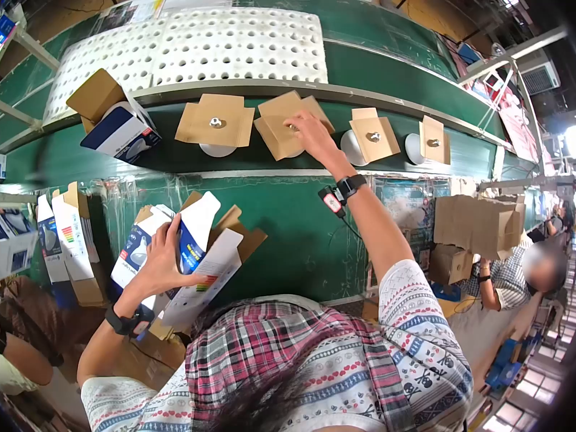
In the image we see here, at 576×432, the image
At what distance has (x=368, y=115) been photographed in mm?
538

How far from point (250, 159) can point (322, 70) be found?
36.4cm

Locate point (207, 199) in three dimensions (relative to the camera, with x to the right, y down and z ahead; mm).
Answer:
(-138, -27, 361)

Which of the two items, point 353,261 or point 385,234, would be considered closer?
point 385,234

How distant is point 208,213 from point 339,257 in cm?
43.3

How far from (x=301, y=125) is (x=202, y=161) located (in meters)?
0.360

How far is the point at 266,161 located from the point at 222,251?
35.2cm

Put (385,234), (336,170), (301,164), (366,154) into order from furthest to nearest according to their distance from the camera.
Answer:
(301,164) → (366,154) → (336,170) → (385,234)

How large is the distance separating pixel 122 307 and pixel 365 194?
453mm

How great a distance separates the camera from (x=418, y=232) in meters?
0.701

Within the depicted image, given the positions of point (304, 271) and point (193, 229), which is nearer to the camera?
point (193, 229)

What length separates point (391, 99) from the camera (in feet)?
1.934

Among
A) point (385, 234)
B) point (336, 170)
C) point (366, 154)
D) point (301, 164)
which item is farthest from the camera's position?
point (301, 164)

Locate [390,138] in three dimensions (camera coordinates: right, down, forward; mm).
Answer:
(300, -219, 562)

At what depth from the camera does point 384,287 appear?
296 mm

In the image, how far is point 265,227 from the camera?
60.5 cm

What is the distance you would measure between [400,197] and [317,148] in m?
0.421

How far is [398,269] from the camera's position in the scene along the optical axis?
292 millimetres

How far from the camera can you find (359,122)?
1.701 ft

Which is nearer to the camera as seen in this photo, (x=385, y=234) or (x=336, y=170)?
(x=385, y=234)

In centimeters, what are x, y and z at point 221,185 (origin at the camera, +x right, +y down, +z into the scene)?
(-17.6, -8.0, 56.5)

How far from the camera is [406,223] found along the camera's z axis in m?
0.676

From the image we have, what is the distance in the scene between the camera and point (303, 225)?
620mm
